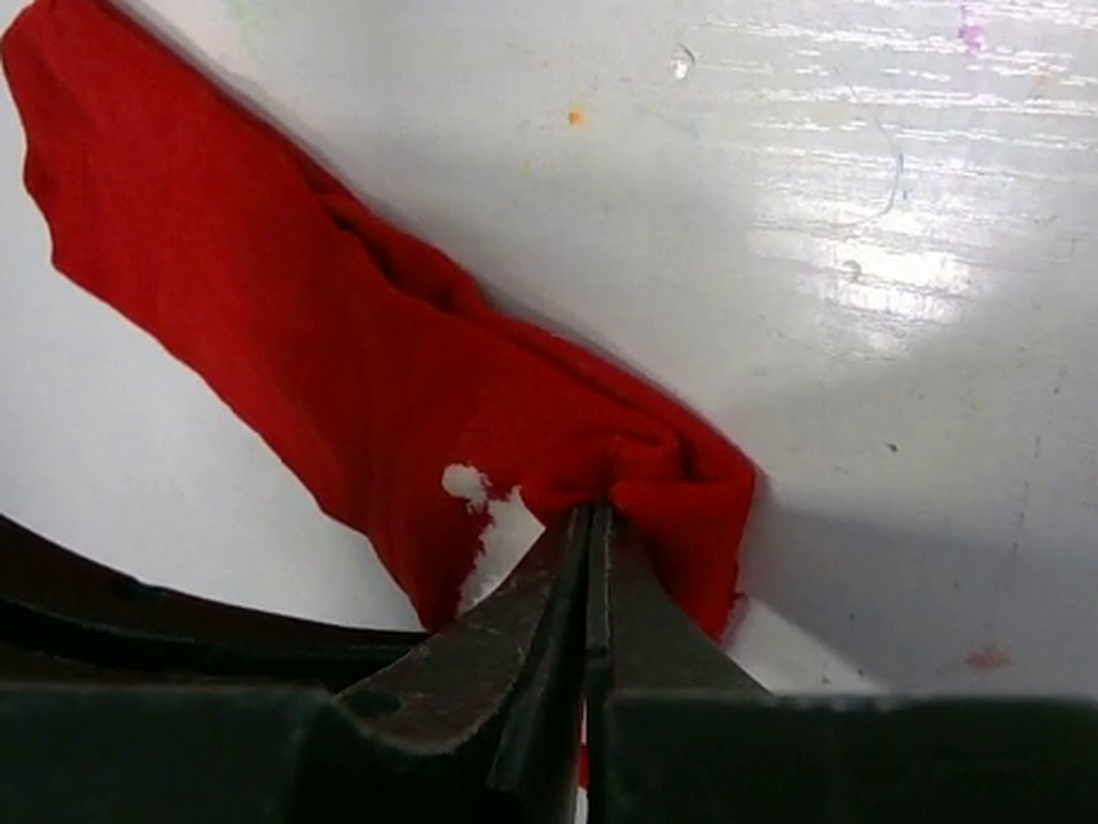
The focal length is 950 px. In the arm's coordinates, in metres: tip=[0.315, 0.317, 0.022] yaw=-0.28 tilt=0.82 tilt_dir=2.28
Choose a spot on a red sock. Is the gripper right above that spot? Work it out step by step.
Red sock: pixel (354, 347)
Where the gripper would land: (640, 502)
Gap right in the image ≈ -0.060 m
Gap up in the image ≈ 0.016 m
Image right, in the arm's axes = (cos(yaw), sin(yaw)) = (cos(-0.28), sin(-0.28)) = (0.961, -0.276)
Image up, in the arm's axes = (-sin(yaw), cos(yaw)) = (0.276, 0.961)
Move = gap right * image right + gap up * image up = -0.060 * (0.961, -0.276) + 0.016 * (0.276, 0.961) = (-0.053, 0.032) m
Target = tip + move = (0.315, 0.317) + (-0.053, 0.032) = (0.262, 0.349) m
Length of the move = sqrt((-0.053)^2 + 0.032^2) = 0.062 m
Lined up (within 0.02 m)? 0.062 >= 0.02, so no
